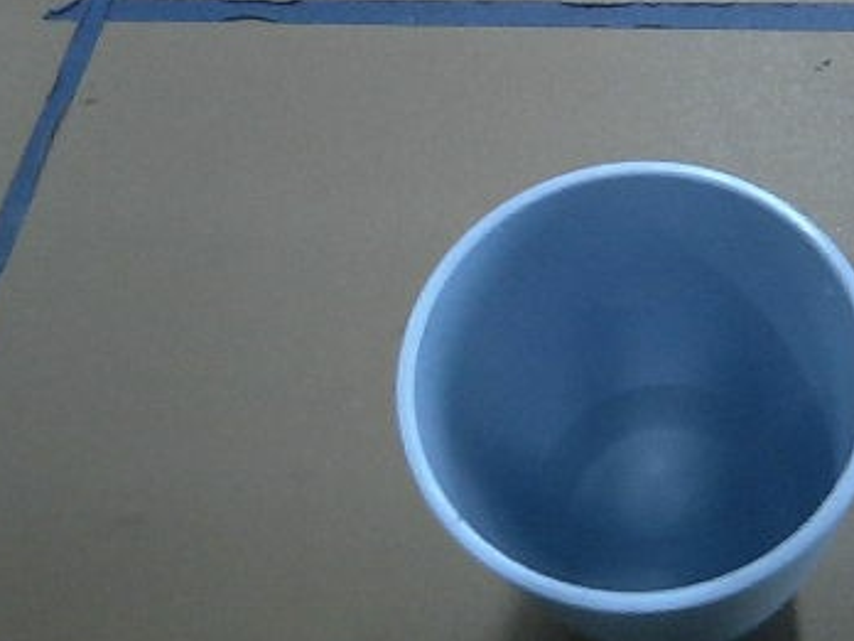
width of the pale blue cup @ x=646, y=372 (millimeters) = 79
